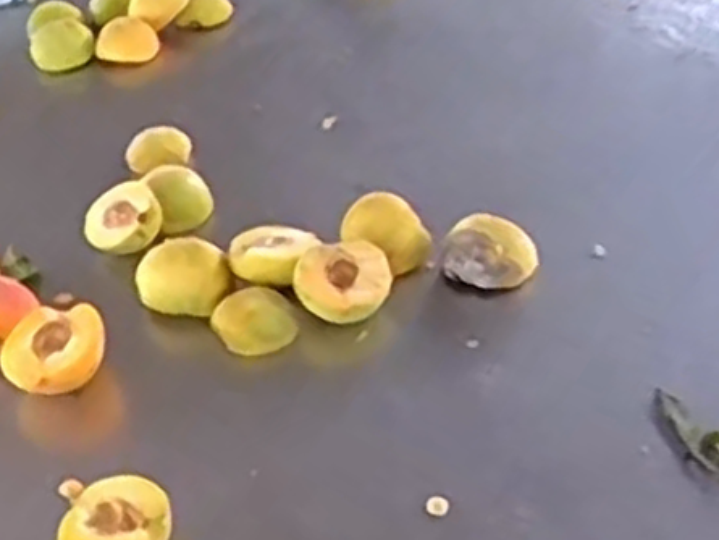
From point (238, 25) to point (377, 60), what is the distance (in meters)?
0.20

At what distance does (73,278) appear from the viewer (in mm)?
797

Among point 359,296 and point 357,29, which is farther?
point 357,29

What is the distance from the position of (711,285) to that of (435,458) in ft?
0.79

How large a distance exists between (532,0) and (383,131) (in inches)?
13.07

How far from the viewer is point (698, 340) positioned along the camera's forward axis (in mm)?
691

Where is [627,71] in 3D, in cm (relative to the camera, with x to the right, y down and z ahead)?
(25.0, -18.5, 102.3)

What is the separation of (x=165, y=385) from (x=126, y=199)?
166 millimetres

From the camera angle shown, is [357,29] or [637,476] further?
[357,29]

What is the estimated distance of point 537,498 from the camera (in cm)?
59.3

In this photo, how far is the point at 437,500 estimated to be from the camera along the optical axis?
0.59 m

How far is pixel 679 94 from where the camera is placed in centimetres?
96.7

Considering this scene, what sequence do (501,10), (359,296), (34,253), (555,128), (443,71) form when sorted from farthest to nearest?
(501,10) > (443,71) > (555,128) > (34,253) > (359,296)

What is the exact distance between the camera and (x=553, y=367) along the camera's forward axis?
67.9cm

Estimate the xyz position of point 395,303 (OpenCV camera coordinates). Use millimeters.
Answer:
(24, 23, 756)

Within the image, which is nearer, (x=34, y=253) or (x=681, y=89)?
(x=34, y=253)

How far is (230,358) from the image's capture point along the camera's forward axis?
72.2cm

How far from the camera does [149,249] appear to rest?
77.3cm

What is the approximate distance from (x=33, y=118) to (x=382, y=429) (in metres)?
0.56

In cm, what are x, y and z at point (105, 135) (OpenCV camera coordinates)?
(-23.3, -12.4, 99.7)

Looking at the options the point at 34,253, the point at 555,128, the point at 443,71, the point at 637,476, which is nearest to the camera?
the point at 637,476

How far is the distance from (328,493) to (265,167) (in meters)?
0.41

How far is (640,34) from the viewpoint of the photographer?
3.567 ft
